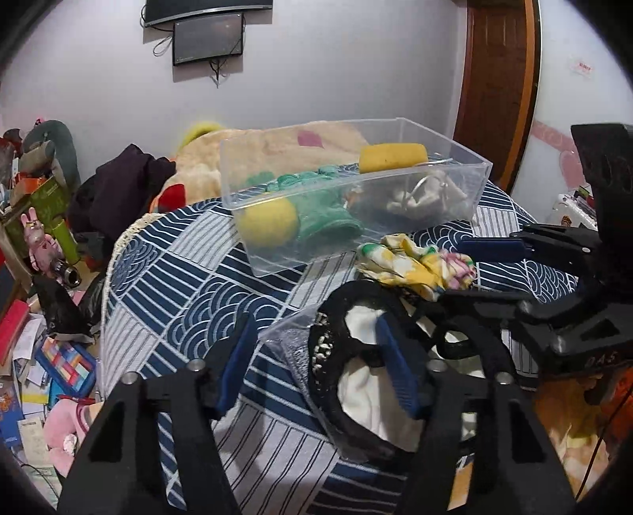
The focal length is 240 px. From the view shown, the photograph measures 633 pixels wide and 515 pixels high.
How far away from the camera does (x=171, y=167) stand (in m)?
0.558

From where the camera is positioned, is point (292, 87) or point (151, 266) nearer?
point (151, 266)

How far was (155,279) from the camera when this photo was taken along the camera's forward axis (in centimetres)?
19.3

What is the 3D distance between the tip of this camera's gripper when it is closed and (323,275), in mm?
66

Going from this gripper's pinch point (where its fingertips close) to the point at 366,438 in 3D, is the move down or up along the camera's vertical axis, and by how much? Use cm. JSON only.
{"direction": "down", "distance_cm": 4.0}

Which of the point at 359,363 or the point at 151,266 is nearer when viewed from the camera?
the point at 359,363

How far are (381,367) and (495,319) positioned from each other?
0.197 feet

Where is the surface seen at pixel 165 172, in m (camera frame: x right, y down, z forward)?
(-0.412, -0.229, 0.543)

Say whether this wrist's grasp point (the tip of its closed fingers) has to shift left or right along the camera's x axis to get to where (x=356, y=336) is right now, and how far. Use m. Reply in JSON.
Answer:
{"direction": "right", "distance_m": 0.019}

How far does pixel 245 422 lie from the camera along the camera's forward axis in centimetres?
11.5

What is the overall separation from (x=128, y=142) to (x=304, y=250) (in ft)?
5.098

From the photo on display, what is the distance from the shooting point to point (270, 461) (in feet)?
0.321

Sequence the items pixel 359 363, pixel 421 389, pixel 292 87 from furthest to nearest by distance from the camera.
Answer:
pixel 292 87 > pixel 359 363 > pixel 421 389

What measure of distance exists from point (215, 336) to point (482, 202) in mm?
344

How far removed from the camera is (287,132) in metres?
0.262

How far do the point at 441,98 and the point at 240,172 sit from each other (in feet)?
7.523

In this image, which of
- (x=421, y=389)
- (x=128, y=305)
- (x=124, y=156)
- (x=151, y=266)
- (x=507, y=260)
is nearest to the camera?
(x=421, y=389)

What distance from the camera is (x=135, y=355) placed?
0.138 meters

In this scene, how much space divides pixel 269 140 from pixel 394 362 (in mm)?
264

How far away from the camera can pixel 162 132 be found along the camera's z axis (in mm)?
1098

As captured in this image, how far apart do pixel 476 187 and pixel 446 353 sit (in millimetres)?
199

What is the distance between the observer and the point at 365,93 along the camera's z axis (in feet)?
4.765

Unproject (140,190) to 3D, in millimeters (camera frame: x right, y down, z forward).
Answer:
(-441, -163, 474)

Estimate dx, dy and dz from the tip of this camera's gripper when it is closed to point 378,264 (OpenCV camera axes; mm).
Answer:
(36, -30, 7)

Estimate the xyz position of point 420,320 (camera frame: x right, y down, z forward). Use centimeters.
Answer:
(5.3, 3.3, 11.4)

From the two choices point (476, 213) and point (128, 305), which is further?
point (476, 213)

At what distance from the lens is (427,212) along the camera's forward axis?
0.214 meters
